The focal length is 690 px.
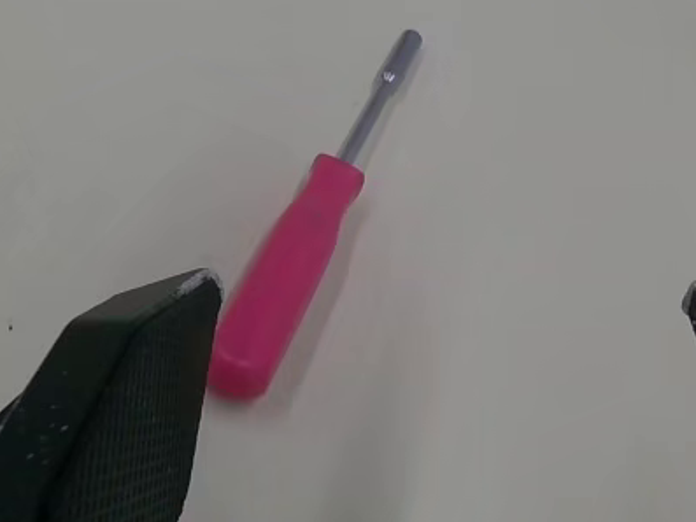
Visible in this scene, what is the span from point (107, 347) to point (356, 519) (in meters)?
0.130

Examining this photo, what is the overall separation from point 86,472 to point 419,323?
16.1 cm

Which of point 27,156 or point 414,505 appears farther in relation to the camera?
point 27,156

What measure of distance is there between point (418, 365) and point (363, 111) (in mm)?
97

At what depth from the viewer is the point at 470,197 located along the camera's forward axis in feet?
0.804

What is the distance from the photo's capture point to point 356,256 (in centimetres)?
22.2

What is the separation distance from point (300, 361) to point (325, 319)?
16mm

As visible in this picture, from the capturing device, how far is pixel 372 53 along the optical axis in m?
0.267

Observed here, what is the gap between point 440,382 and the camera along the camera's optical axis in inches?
8.21

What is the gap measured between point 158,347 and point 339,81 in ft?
0.634

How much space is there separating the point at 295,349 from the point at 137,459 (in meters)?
0.130

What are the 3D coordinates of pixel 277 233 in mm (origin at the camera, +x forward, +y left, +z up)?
(201, 20, 8)

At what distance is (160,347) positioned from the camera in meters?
0.080

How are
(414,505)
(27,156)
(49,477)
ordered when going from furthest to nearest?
1. (27,156)
2. (414,505)
3. (49,477)

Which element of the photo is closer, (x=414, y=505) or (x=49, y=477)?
(x=49, y=477)

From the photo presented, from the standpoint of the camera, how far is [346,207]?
8.42 inches

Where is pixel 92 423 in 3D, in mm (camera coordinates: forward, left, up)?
(63, 23, -15)

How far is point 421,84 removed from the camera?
26.5cm

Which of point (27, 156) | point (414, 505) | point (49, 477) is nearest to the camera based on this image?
point (49, 477)

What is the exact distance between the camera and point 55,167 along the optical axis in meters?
0.212

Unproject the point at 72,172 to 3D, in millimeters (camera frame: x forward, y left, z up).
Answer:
(213, 83, 27)

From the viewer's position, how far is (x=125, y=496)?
0.069m
